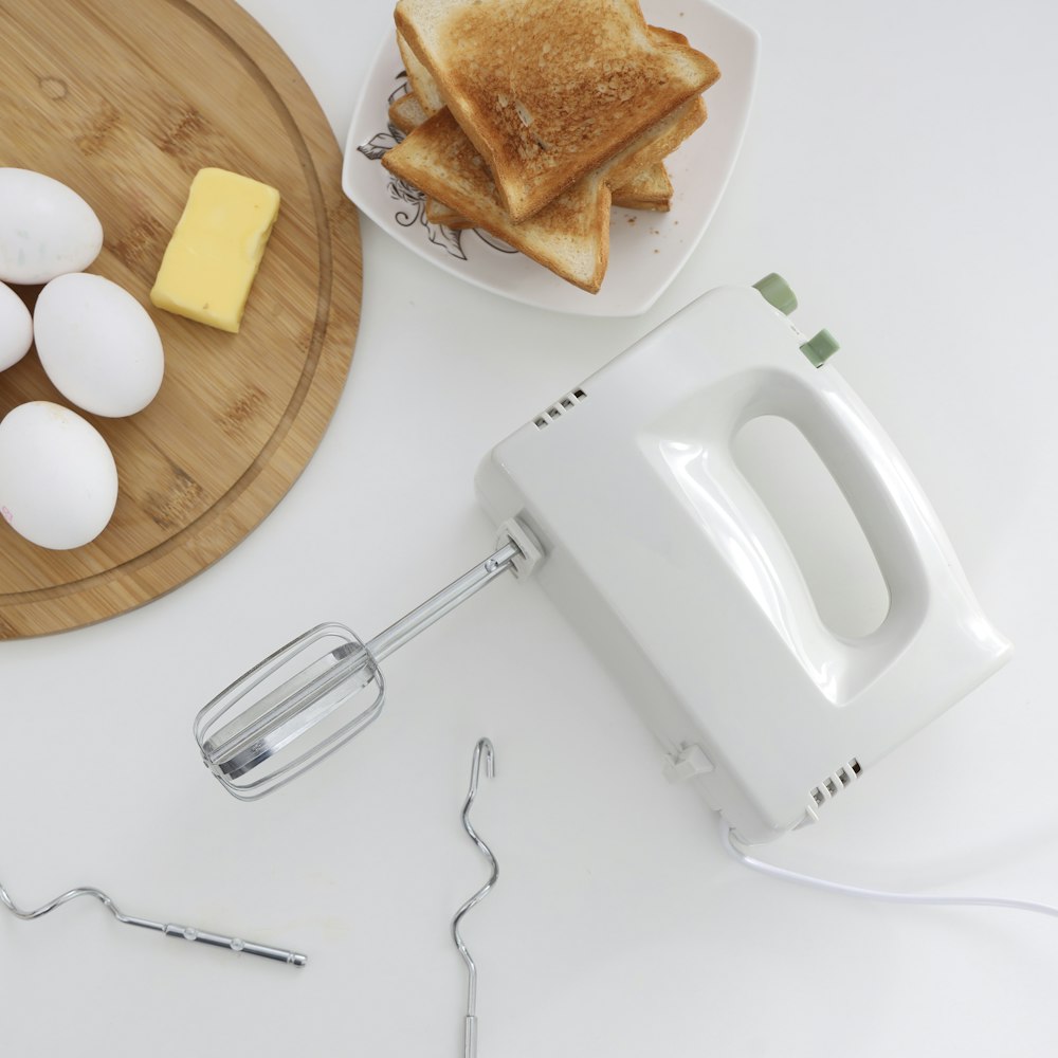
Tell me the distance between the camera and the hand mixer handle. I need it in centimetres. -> About 52.7 cm.
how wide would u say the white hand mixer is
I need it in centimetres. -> Roughly 18.2 cm.
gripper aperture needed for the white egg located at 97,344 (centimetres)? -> About 4.4 cm.
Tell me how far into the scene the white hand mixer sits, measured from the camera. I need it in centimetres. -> 52.1 cm.
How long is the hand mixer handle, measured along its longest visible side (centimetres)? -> 13.8 cm end to end.
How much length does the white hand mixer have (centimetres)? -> Roughly 27.6 cm.
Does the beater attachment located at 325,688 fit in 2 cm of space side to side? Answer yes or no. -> No
